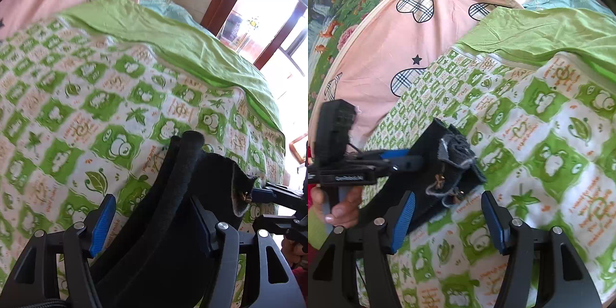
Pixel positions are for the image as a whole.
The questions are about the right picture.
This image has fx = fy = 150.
Q: What's the z-distance of the green-checked quilt at (555, 142) from the camera, in millimeters? Digits only.
A: 96
Q: Which is closer to where the photo was taken from, the spot at (497, 172) or the spot at (375, 41)?
A: spot at (497, 172)
Q: The spot at (429, 233) closer than the spot at (569, 146)? True or false?
A: False
Q: Tell me how far into the scene the spot at (481, 238) sits, measured from the camera. Give it in millimeters. Digits only.
A: 99
